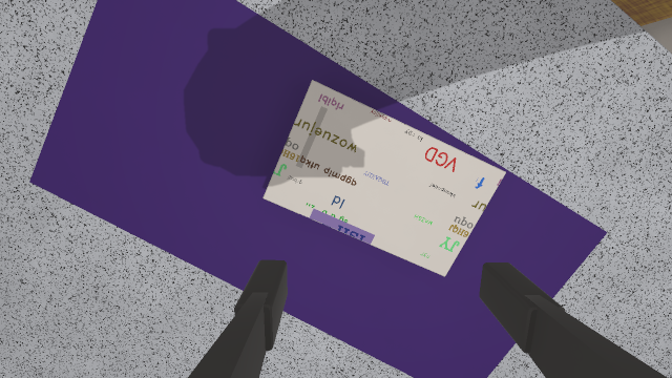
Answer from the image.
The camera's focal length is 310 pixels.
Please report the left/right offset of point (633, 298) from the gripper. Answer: right: 33.3 centimetres
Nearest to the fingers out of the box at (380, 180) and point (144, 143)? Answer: the box
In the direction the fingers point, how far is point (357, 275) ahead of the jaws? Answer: approx. 23.0 centimetres
